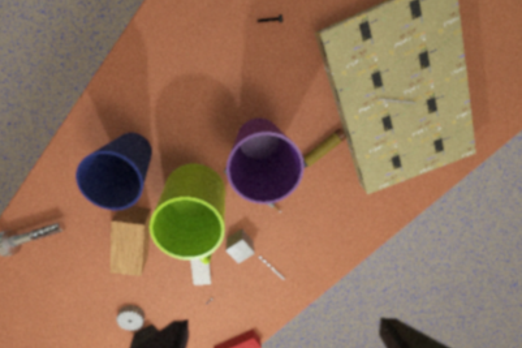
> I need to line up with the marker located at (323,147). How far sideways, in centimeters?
9.7 centimeters right
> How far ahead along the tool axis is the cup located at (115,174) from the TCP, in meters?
0.374 meters
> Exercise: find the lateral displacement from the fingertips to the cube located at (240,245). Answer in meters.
0.022 meters left
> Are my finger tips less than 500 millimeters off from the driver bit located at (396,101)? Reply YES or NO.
YES
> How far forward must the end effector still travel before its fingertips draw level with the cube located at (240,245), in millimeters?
414 millimeters
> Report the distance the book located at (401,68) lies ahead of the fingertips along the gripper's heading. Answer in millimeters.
363 millimeters
